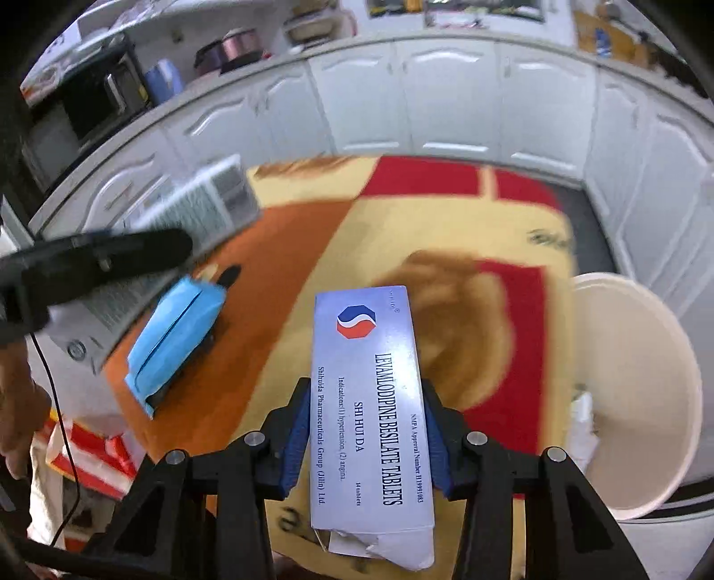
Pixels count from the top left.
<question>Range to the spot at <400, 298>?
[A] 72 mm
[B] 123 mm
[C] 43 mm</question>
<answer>B</answer>
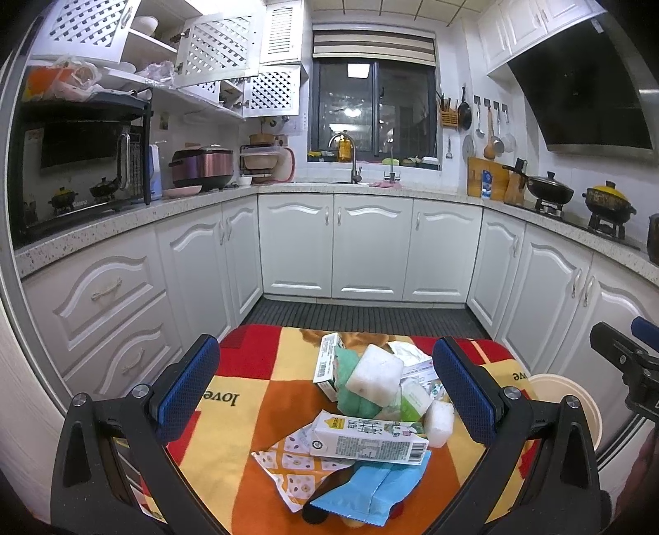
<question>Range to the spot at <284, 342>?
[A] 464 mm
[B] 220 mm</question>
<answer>A</answer>
